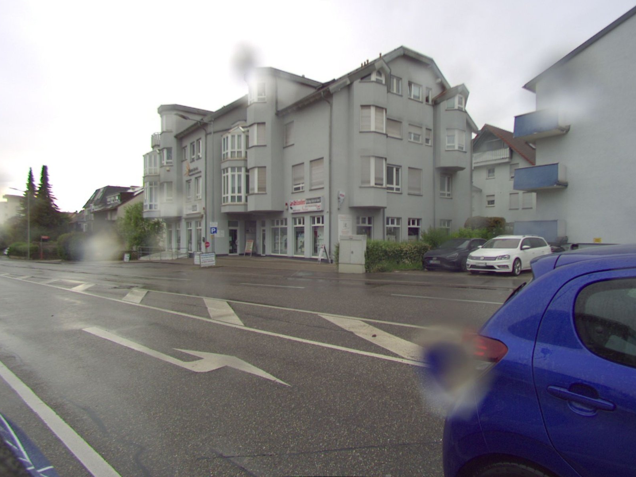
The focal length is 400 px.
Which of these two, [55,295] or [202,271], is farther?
[202,271]

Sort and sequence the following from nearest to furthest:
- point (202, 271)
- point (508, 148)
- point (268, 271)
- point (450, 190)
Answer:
point (268, 271) < point (202, 271) < point (450, 190) < point (508, 148)

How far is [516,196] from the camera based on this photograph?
122 ft

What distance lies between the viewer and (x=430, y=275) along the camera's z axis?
14803mm

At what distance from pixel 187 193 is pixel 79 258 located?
15877 millimetres

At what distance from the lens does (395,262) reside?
17.8 m

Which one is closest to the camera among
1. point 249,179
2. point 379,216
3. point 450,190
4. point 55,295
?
point 55,295

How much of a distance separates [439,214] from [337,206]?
9229 millimetres

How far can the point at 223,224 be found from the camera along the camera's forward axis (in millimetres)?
29208

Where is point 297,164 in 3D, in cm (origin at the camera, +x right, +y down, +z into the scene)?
(-125, -447, 2479)

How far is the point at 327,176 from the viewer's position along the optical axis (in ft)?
73.3

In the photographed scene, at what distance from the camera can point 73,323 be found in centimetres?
758

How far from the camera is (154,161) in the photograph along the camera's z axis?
3462cm

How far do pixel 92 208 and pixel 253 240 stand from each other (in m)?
56.5

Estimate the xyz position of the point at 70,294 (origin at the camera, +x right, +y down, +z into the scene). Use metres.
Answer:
(-7.39, 1.63, 12.07)

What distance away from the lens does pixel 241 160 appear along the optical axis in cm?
2724

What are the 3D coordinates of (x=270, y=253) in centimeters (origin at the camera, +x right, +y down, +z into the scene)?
(-333, 105, 2784)

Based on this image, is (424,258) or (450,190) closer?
(424,258)

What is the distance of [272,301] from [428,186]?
65.5 ft

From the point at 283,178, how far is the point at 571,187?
16.3 m

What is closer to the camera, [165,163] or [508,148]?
[165,163]

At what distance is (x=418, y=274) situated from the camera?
15.6 metres

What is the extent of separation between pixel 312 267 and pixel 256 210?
726cm
